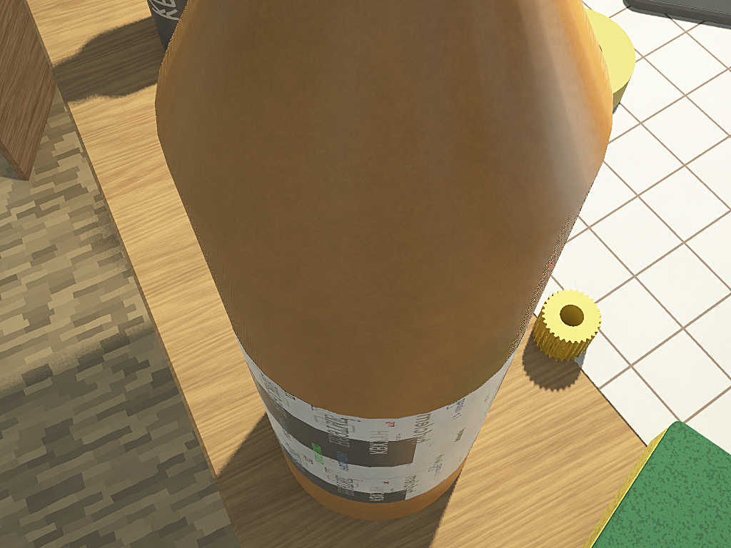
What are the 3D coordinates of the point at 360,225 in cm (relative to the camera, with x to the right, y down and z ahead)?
(-0.1, -0.8, 12.6)

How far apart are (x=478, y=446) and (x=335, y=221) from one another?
25.1 centimetres

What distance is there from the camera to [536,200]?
132mm

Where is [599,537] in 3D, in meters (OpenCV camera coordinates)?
(0.091, 0.103, 0.306)

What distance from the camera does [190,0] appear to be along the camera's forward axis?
136 millimetres

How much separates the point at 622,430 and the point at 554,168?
0.258 m

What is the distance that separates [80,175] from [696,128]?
1.084 meters

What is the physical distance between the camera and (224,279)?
163 millimetres

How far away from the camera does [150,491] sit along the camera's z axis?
41.97 inches

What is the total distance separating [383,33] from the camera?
10.8 cm

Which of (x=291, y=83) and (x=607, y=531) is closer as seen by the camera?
(x=291, y=83)

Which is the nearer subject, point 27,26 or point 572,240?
point 572,240

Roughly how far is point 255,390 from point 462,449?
124mm

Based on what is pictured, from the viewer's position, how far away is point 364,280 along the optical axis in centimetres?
13.2

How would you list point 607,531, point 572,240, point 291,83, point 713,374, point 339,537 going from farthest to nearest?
point 572,240 → point 713,374 → point 339,537 → point 607,531 → point 291,83

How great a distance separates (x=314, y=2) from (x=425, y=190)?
0.033 meters

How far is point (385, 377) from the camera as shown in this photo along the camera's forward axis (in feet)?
0.570

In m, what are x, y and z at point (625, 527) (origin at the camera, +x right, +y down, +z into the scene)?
(0.101, 0.099, 0.307)

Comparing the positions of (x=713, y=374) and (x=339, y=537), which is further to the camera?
(x=713, y=374)

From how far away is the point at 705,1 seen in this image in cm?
46.3

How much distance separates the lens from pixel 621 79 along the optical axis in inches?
16.66

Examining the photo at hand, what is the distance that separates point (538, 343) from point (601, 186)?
0.328ft

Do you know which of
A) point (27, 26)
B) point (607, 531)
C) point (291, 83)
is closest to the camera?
point (291, 83)
